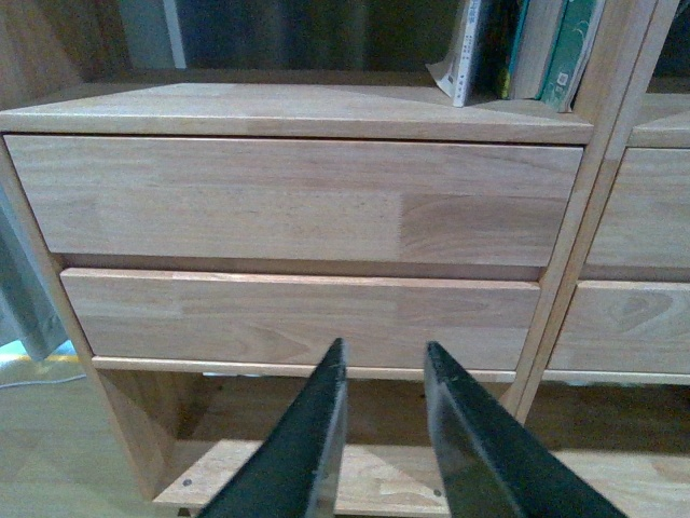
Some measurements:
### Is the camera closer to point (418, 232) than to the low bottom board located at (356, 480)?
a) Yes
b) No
a

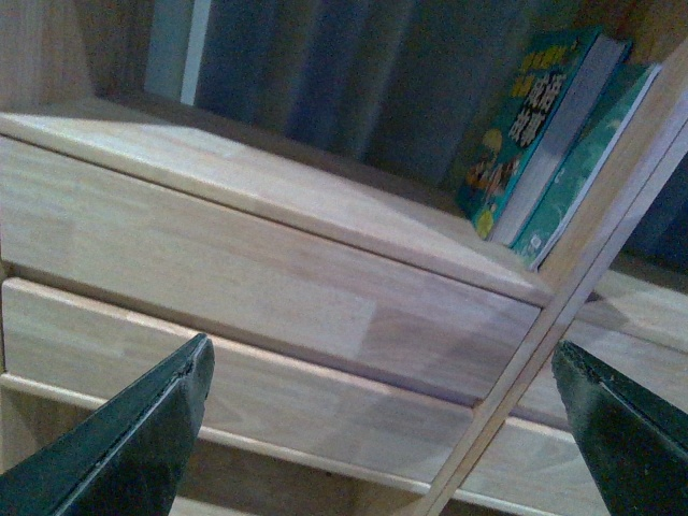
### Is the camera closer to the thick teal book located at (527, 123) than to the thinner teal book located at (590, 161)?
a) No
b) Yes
a

